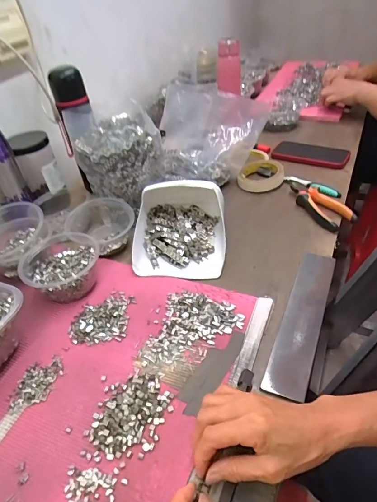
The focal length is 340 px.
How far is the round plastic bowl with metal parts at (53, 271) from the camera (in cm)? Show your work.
Opposite edges: (17, 267), (96, 267)
Physical size across the line of sight ≈ 12.3 cm
Apparent size = 96 − 17 = 79 px
Depth = focal length × physical size / apparent size = 340 × 12.3 / 79 = 52.9 cm
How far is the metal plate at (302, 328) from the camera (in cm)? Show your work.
Opposite edges: (325, 257), (281, 397)
Physical size across the line of sight ≈ 20.1 cm
Apparent size = √((325 − 281)² + (397 − 257)²) = 147 px
Depth = focal length × physical size / apparent size = 340 × 20.1 / 147 = 46.5 cm
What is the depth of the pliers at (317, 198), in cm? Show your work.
Opposite edges: (284, 177), (353, 222)
Physical size across the line of sight ≈ 15.8 cm
Apparent size = √((353 − 284)² + (222 − 177)²) = 82 px
Depth = focal length × physical size / apparent size = 340 × 15.8 / 82 = 65.5 cm
